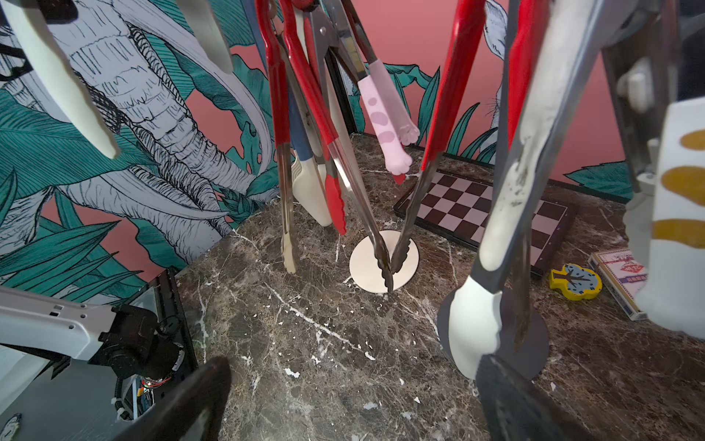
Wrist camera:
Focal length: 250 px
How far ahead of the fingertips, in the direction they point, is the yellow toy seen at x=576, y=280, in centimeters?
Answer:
22.2 cm
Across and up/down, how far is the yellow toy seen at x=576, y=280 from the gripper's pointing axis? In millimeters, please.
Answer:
322 mm right; 133 mm down
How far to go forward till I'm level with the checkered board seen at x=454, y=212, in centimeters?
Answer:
38.2 cm
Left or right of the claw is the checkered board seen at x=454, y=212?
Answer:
right
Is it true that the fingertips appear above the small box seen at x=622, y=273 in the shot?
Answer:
no
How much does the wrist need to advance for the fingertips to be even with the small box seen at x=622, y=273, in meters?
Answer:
0.215 m
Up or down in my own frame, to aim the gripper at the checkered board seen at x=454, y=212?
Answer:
down
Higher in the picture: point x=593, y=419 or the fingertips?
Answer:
the fingertips
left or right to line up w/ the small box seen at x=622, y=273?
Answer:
right
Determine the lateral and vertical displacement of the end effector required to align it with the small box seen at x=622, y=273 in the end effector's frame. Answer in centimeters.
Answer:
37.2 cm right; 11.5 cm down
